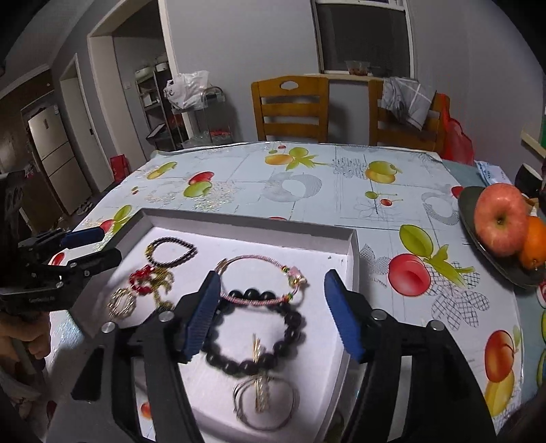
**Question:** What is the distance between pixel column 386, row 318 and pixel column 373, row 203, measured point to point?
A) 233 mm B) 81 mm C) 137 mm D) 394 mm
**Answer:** A

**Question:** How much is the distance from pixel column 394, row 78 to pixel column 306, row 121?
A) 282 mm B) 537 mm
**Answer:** B

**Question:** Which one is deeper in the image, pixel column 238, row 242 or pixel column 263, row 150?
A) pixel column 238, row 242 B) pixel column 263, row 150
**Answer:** B

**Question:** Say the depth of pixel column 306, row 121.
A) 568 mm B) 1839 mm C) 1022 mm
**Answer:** C

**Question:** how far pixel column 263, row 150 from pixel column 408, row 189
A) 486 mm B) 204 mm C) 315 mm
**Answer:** C

